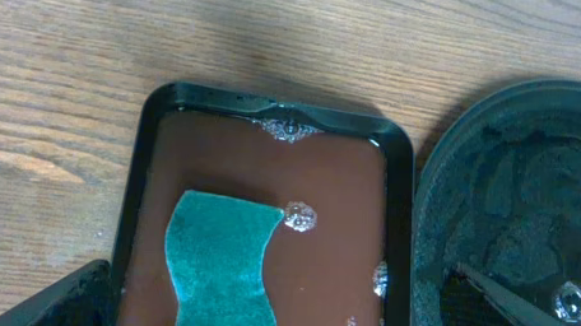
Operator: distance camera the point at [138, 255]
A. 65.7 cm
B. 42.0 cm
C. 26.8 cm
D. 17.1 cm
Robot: C
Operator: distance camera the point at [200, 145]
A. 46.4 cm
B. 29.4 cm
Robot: B
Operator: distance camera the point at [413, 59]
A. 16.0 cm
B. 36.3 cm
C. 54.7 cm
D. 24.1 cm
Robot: B
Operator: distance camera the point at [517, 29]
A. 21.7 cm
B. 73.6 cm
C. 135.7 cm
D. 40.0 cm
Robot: D
